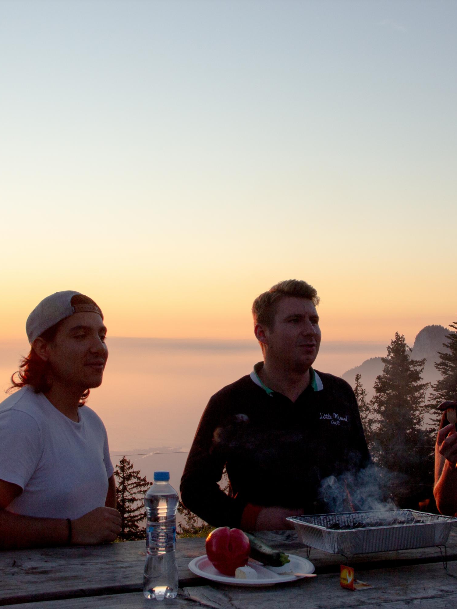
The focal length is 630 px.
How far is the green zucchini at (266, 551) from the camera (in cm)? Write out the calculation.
Endpoints: (245, 534), (290, 559)
Actual span ≈ 18.2 cm
Span in pixels = sqrt((290 - 245)^2 + (559 - 534)^2) = 51 px
Depth = focal length * actual span / span in pixels = 630 * 18.2 / 51 = 224.8 cm
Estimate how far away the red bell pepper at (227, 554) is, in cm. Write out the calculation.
Endpoints: (227, 527), (227, 575)
Actual span ≈ 16.7 cm
Span in pixels = 575 - 527 = 48 px
Depth = focal length * actual span / span in pixels = 630 * 16.7 / 48 = 219.2 cm
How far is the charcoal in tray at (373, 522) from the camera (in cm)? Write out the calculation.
Endpoints: (326, 527), (415, 518)
Actual span ≈ 35.4 cm
Span in pixels = sqrt((415 - 326)^2 + (527 - 518)^2) = 89 px
Depth = focal length * actual span / span in pixels = 630 * 35.4 / 89 = 250.6 cm
